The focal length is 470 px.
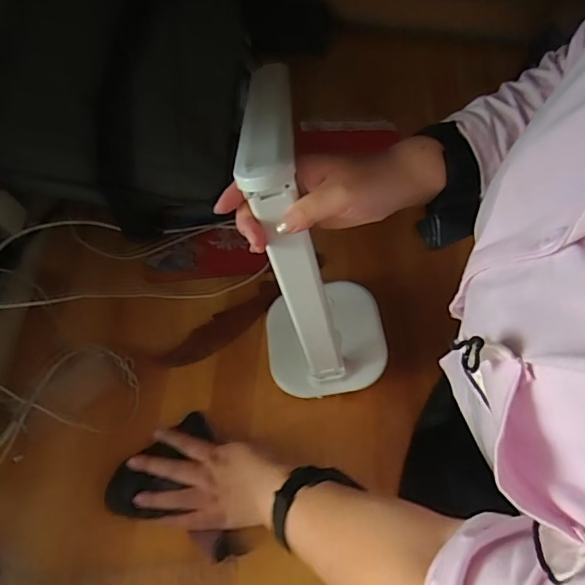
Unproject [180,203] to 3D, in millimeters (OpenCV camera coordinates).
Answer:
(-141, -116, 587)

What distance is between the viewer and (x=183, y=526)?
1.762ft

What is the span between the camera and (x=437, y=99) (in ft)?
3.456

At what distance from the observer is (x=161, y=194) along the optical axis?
1.887 feet

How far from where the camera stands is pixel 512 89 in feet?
1.254

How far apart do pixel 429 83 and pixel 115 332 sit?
33.15 inches

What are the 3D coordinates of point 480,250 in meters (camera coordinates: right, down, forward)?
(0.122, -0.030, 0.305)

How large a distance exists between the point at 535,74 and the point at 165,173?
0.423 meters

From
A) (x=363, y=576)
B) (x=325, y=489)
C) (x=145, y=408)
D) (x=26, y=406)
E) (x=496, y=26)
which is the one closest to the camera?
(x=363, y=576)

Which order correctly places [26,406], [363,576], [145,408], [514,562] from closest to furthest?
[514,562] < [363,576] < [26,406] < [145,408]

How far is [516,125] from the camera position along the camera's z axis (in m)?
0.373

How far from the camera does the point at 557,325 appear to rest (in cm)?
23.0

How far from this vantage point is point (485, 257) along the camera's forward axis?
0.298 metres

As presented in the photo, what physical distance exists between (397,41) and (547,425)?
2.834 feet

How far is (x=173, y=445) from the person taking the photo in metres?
0.562

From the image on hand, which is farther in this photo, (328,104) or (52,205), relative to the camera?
(328,104)

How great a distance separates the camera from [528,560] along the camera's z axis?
262 millimetres

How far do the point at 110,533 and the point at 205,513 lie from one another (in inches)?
4.61

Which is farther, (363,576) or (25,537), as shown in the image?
(25,537)

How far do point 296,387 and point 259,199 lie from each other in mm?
312

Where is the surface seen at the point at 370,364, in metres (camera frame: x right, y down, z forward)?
(0.096, 0.084, 0.594)

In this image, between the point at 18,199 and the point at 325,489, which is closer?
the point at 325,489

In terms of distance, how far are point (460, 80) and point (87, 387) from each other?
968 millimetres
